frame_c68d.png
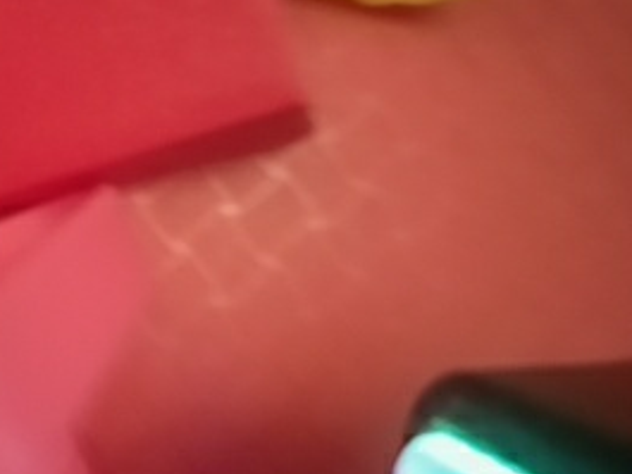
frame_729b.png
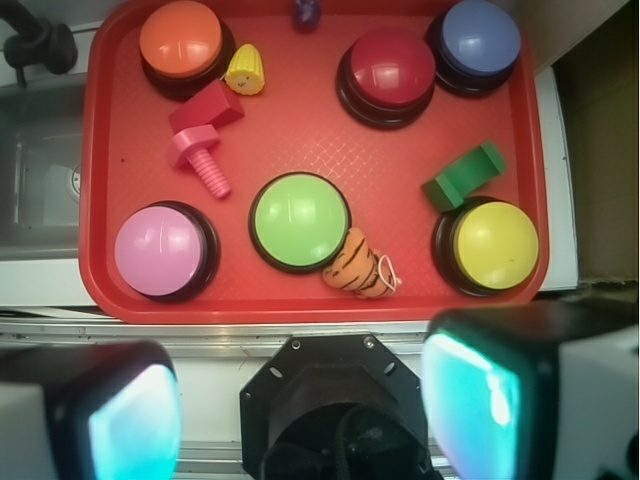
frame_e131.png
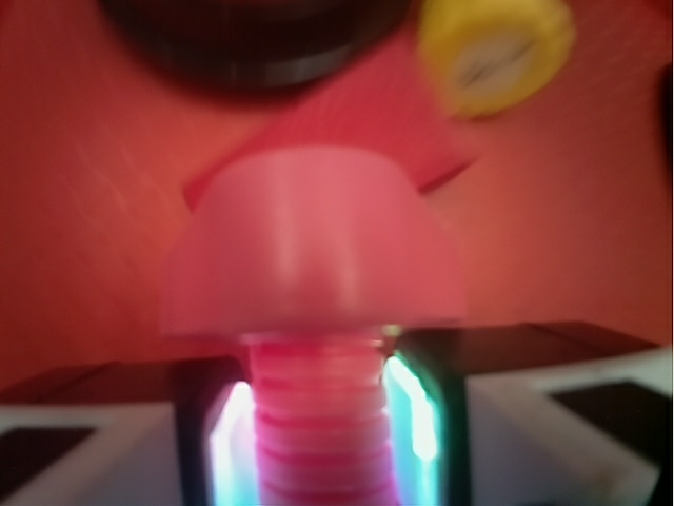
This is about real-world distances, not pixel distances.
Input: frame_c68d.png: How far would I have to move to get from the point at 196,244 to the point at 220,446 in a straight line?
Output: 2.5 cm
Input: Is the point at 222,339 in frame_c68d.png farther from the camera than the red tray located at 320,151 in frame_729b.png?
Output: no
